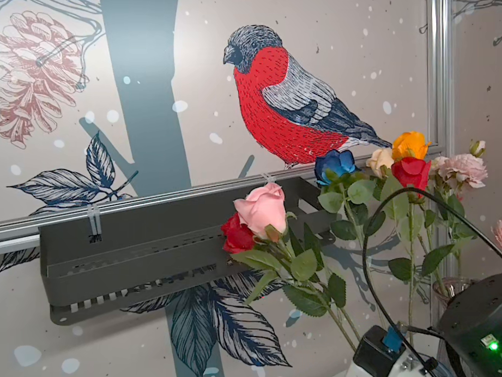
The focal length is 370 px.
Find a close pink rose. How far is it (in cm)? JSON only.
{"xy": [262, 210], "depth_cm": 39.7}
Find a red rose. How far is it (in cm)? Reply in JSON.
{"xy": [237, 233], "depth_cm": 43.1}
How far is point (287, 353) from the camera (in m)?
0.754
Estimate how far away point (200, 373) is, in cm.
67.0
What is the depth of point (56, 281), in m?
0.394
